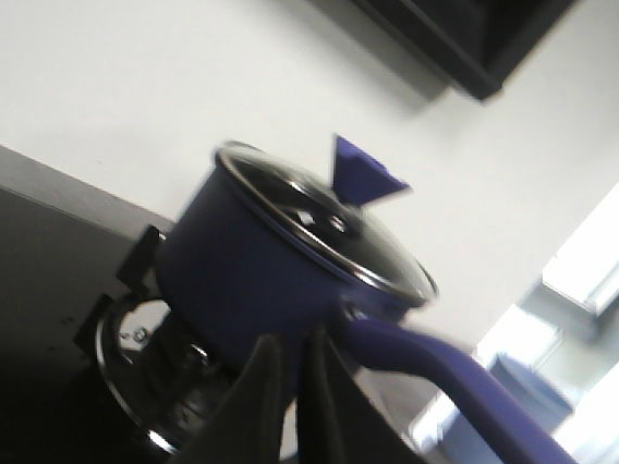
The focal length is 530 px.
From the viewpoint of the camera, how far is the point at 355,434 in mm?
71

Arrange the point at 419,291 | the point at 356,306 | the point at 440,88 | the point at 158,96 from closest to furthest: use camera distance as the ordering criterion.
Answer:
the point at 356,306
the point at 419,291
the point at 158,96
the point at 440,88

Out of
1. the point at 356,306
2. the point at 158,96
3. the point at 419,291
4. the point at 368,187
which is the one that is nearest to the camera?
the point at 356,306

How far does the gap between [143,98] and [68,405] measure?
1.096ft

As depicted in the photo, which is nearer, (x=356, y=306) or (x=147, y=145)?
(x=356, y=306)

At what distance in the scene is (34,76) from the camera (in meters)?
0.488

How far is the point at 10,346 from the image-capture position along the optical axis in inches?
11.71

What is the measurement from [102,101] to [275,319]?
344 mm

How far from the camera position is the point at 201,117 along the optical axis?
1.833ft

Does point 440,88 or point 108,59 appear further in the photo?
point 440,88

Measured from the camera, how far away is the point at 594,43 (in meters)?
0.683

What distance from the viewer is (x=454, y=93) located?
2.134ft

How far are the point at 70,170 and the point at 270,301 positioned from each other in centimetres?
35.4

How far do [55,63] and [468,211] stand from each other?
0.546 m

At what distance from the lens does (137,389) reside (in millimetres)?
316

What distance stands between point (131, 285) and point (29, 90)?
23.7 centimetres

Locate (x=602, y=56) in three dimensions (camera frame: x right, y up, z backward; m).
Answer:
(0.376, 0.227, -0.698)

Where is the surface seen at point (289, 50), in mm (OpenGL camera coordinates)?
(-21, 190, -555)

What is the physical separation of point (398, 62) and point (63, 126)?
1.190 ft

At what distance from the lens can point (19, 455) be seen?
24.8 cm

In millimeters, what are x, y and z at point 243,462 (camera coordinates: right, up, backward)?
(-8, -27, -63)

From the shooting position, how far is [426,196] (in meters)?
0.718

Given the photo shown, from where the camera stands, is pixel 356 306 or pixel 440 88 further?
pixel 440 88
